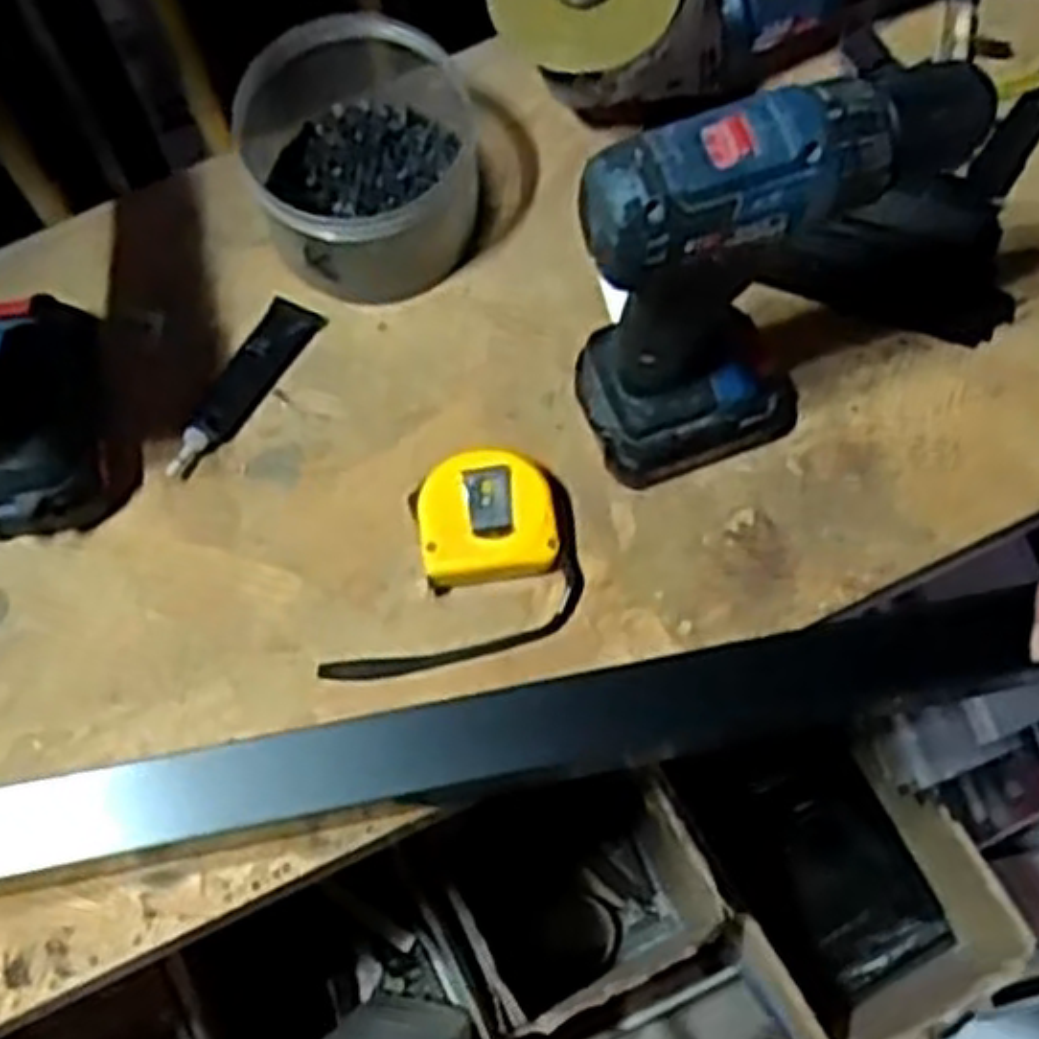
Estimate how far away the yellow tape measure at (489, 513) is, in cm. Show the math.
Opposite edges: (410, 513), (569, 513)
Actual size ≈ 7.8 cm
Size in pixels = 569 - 410 = 159 px
Focal length ≈ 1260 px
Depth = focal length * actual size / size in pixels = 1260 * 7.8 / 159 = 61.8 cm
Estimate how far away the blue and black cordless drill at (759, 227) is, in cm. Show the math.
Opposite edges: (984, 73), (621, 482)
Actual size ≈ 23.3 cm
Size in pixels = sqrt((984 - 621)^2 + (482 - 73)^2) = 547 px
Depth = focal length * actual size / size in pixels = 1260 * 23.3 / 547 = 53.7 cm
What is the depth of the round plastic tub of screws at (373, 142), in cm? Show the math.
Opposite edges: (356, 13), (356, 306)
Actual size ≈ 14.8 cm
Size in pixels = 306 - 13 = 293 px
Depth = focal length * actual size / size in pixels = 1260 * 14.8 / 293 = 63.6 cm
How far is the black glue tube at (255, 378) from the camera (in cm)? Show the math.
Opposite edges: (306, 307), (170, 482)
Actual size ≈ 11.2 cm
Size in pixels = sqrt((306 - 170)^2 + (482 - 307)^2) = 222 px
Depth = focal length * actual size / size in pixels = 1260 * 11.2 / 222 = 63.6 cm
